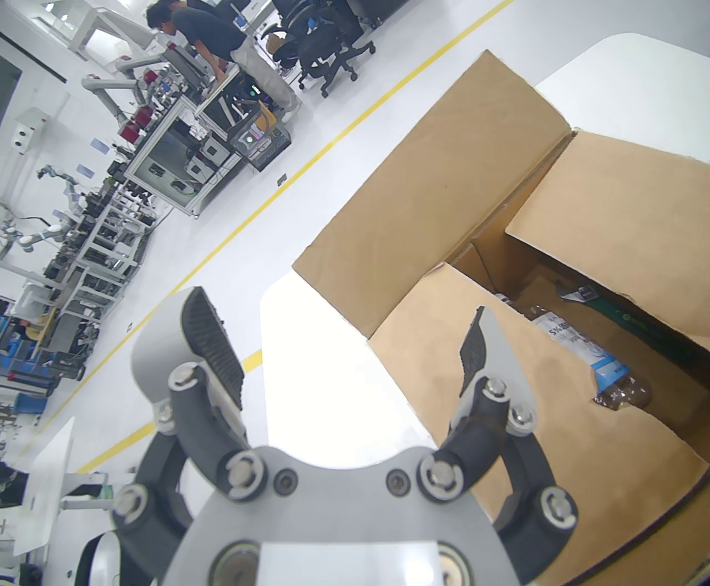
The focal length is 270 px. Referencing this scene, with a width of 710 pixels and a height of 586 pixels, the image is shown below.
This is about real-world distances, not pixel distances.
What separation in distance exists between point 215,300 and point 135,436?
1290 mm

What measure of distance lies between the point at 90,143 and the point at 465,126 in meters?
6.091

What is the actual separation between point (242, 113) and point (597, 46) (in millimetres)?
2988

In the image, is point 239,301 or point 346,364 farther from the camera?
point 239,301

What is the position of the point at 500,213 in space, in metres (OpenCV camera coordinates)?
(0.156, -0.083, 0.263)

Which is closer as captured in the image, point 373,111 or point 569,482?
point 569,482

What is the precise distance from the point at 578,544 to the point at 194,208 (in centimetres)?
422.2

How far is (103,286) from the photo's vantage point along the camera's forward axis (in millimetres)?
4021

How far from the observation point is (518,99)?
23.6 centimetres

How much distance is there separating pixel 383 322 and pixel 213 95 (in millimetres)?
3064

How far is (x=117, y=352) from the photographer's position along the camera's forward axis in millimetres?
3187

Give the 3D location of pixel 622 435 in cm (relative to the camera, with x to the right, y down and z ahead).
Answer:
(17.4, 8.8, 15.0)

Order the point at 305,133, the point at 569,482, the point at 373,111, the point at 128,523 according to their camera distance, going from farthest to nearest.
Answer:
the point at 305,133, the point at 373,111, the point at 569,482, the point at 128,523

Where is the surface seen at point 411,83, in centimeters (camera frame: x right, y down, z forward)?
(47.9, -154.8, 186.9)

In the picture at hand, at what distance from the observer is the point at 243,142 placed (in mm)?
2566

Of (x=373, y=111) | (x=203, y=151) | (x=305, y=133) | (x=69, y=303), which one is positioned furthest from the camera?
(x=69, y=303)

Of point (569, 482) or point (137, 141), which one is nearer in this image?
point (569, 482)

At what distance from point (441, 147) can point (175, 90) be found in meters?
3.479

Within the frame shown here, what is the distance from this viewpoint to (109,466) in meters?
2.149

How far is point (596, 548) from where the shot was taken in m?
0.135

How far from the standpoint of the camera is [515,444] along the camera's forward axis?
75mm

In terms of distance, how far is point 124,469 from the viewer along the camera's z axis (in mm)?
1958

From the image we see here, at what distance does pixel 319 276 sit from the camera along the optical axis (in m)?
0.282
